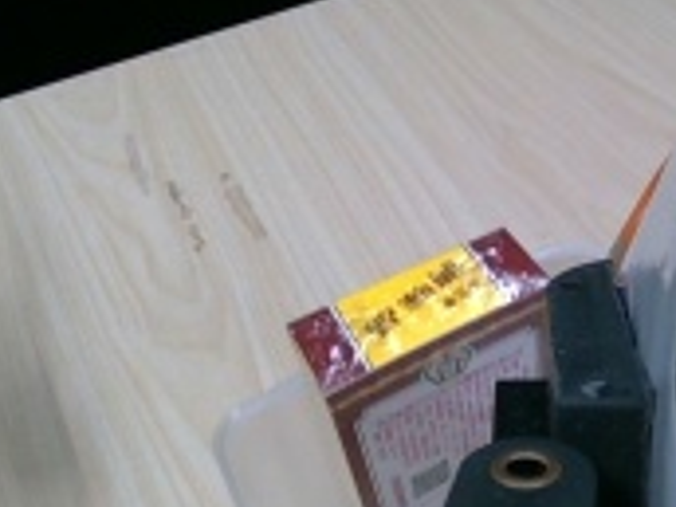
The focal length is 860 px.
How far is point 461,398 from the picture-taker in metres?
0.21

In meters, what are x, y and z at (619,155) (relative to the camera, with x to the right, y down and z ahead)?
(0.135, -0.048, 0.398)

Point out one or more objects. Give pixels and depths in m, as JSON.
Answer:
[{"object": "box", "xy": [418, 343], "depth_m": 0.193}]

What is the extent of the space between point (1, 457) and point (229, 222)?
5.21 inches

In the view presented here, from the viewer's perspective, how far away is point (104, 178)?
1.458 feet

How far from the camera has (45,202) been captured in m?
0.44

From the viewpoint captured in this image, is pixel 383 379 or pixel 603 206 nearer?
pixel 383 379

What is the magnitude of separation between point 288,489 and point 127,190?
220mm

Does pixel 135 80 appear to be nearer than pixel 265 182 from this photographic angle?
No

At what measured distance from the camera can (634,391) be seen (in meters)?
0.07

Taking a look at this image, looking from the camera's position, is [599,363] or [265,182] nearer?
[599,363]

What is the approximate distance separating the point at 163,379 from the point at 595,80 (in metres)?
0.26

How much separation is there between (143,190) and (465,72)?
174 millimetres

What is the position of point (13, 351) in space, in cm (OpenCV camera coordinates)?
(-12.6, 4.0, 38.0)

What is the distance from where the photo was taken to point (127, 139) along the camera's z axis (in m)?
0.46

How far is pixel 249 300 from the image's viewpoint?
0.38m

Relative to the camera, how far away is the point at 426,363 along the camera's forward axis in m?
0.20

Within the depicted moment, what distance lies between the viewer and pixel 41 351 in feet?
1.24
